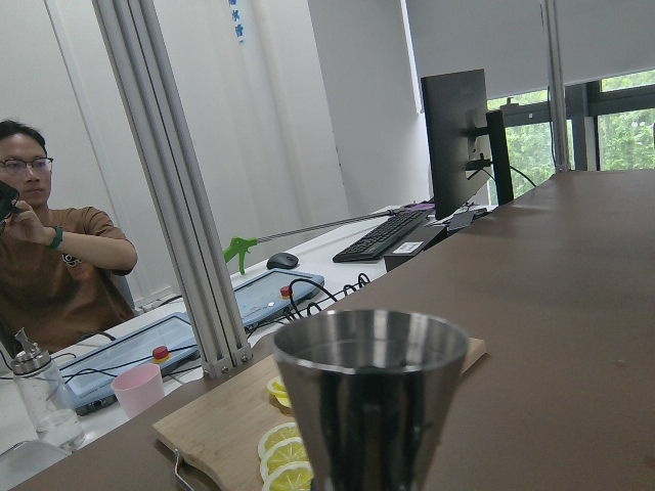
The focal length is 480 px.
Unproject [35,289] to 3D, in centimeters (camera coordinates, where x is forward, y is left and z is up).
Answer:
(140.8, 86.8, -12.4)

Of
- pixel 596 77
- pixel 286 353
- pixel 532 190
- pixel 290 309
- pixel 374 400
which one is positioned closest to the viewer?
pixel 374 400

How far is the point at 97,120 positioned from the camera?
2341 mm

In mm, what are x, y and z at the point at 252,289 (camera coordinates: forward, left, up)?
(1213, 193, -107)

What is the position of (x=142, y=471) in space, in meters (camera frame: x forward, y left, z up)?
(0.496, 0.194, -0.233)

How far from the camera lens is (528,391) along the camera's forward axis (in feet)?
1.624

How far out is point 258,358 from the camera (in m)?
0.670

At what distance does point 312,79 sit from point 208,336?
2112 mm

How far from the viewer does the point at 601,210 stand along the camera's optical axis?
1.019 metres

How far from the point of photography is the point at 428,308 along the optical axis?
733 millimetres

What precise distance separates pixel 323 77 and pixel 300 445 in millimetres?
2277

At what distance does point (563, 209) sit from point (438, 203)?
287 millimetres

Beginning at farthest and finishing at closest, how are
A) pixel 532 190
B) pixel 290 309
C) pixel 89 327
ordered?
pixel 89 327, pixel 532 190, pixel 290 309

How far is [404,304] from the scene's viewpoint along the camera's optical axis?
0.766m

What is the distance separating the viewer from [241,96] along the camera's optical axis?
277.0cm

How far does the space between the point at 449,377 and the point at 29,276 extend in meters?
1.548

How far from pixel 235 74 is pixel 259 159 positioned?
0.495 metres

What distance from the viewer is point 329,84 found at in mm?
2483

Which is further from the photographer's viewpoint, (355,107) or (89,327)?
(355,107)

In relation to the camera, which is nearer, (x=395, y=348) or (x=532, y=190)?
(x=395, y=348)

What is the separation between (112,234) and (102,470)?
1113 mm

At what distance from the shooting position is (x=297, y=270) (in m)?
1.374

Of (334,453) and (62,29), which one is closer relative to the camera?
(334,453)
